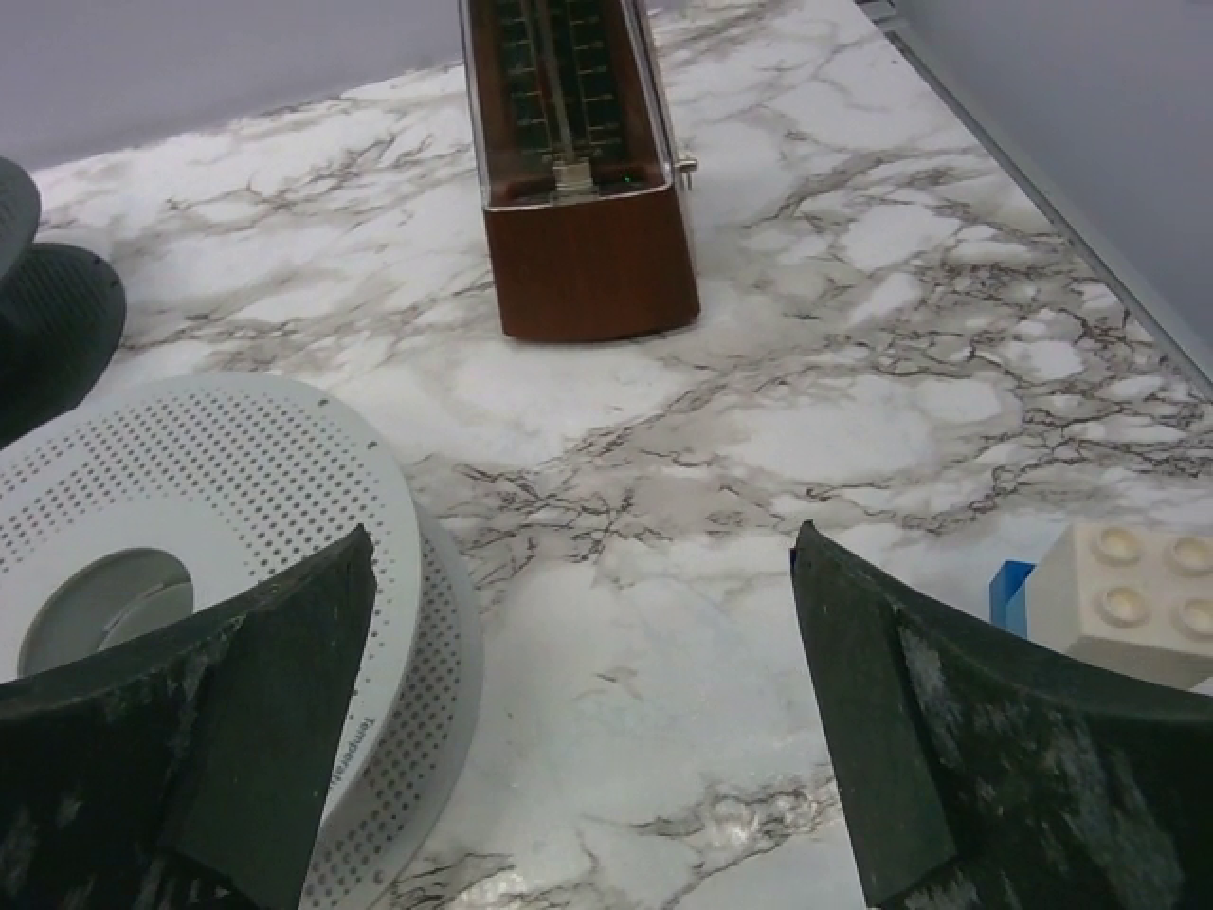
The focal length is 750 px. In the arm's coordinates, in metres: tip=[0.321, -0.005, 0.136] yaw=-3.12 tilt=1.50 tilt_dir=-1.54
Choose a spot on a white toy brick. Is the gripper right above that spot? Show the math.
White toy brick: pixel (1121, 598)
Where the gripper would land: (654, 735)
Offset right in the image ≈ 0.122 m
Offset up in the image ≈ 0.003 m
Image right, in the arm's axes = (cos(yaw), sin(yaw)) = (cos(-3.12), sin(-3.12)) = (-1.000, -0.022)
Image up, in the arm's axes = (-sin(yaw), cos(yaw)) = (0.022, -1.000)
Move = offset right × image right + offset up × image up = 0.122 × (-1.000, -0.022) + 0.003 × (0.022, -1.000) = (-0.122, -0.006) m
Target = tip + move = (0.321, -0.005) + (-0.122, -0.006) = (0.199, -0.011) m
Length of the move = √((-0.122)² + (-0.006)²) = 0.122 m
Lined up (within 0.02 m)? 0.122 ≥ 0.02, so no
